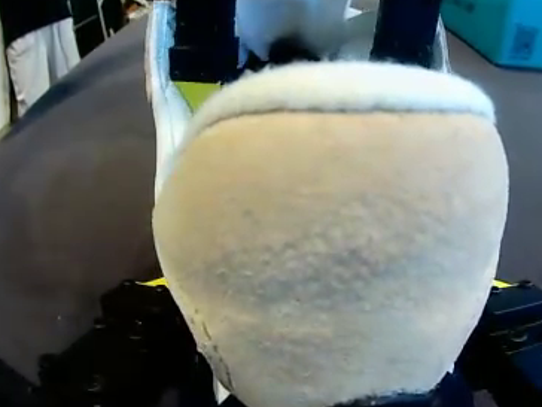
What is the depth value of pixel x=520, y=218? 14 cm.
Camera-to-pixel x=530, y=76 range? 26 cm.
camera to pixel x=480, y=23 distance pls 29 cm.
